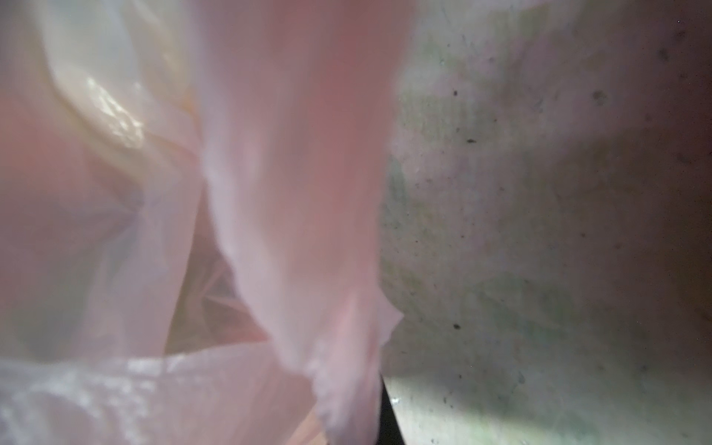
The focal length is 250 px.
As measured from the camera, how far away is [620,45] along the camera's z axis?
0.085 meters

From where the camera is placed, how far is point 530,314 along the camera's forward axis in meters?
0.097

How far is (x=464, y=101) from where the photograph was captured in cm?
10.0

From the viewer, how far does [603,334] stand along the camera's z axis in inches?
3.57

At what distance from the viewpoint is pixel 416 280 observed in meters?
0.109

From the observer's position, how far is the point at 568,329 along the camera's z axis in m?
0.094

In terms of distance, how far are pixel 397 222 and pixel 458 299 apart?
0.128 feet

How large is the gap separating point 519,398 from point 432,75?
4.98 inches

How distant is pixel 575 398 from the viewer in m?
0.094

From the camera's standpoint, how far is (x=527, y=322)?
0.098 m

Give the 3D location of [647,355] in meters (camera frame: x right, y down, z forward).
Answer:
(0.100, 0.040, 0.087)

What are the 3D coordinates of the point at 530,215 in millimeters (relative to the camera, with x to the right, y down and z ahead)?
(64, -6, 95)

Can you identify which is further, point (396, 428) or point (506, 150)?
point (506, 150)

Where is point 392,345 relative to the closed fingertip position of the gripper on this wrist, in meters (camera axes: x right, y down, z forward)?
(0.015, -0.003, 0.019)

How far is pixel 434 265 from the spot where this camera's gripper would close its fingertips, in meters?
0.050

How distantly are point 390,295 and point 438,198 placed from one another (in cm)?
4.5

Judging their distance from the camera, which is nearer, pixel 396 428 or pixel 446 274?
pixel 396 428

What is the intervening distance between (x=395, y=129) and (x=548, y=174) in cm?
6.1

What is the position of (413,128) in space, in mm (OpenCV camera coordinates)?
(22, -41, 106)

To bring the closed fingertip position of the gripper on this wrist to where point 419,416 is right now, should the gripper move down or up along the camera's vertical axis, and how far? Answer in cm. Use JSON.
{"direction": "down", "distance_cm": 2.6}

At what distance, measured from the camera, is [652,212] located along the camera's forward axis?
0.279 feet

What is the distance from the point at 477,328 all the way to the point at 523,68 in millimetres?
95

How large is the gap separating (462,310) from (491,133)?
6.7cm

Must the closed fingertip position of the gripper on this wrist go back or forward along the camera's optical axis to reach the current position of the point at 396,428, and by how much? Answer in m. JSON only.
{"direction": "back", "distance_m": 0.027}
